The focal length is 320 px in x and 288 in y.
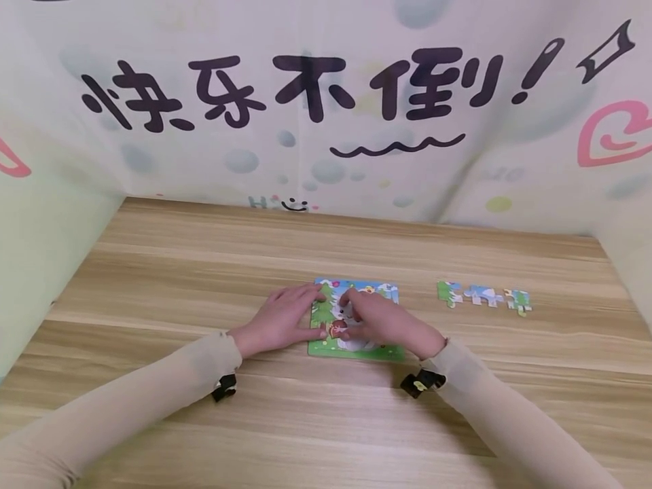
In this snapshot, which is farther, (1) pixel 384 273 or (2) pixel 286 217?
(2) pixel 286 217

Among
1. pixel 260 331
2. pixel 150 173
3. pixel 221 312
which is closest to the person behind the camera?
pixel 260 331

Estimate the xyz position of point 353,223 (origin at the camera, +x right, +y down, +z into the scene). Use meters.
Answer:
(0.057, -0.049, 0.686)

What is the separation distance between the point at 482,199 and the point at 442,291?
226 millimetres

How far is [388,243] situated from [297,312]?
262mm

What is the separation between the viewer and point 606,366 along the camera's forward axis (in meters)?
0.517

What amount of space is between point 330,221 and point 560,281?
0.462 meters

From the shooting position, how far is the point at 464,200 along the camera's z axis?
0.652 m

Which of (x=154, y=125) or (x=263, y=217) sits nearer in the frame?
(x=154, y=125)

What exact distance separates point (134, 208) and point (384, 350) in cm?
58.8

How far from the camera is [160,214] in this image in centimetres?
66.6

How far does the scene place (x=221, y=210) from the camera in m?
0.685

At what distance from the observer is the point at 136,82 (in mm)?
429

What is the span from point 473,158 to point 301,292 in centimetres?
37.4

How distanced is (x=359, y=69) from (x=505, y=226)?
50.0 centimetres

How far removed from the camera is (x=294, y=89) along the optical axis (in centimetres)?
43.9

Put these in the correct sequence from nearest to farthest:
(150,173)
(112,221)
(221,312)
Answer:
(221,312)
(150,173)
(112,221)

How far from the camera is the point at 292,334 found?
47.2 cm

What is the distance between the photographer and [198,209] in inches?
27.00

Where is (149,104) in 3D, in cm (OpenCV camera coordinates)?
(-24.9, -21.7, 45.3)

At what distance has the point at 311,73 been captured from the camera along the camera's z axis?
0.415m

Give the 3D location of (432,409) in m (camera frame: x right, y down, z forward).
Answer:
(0.154, 0.264, 0.472)

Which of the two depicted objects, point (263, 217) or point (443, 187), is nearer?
point (443, 187)
